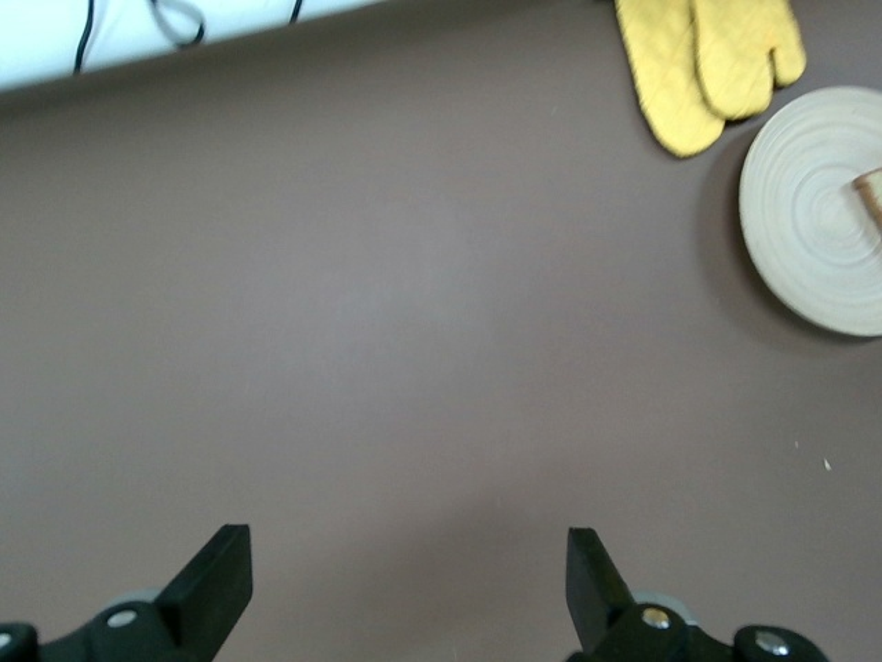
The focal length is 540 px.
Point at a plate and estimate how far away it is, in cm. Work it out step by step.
Location: (813, 237)
Edge pixels: (811, 93), (811, 320)
Apparent size = 320 − 93 = 227 px
True size ≈ 28.1 cm
Distance = focal length × true size ÷ apparent size = 540 × 28.1 ÷ 227 = 66.8 cm
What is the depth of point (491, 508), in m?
0.577
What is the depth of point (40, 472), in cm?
53.4
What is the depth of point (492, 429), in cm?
58.5
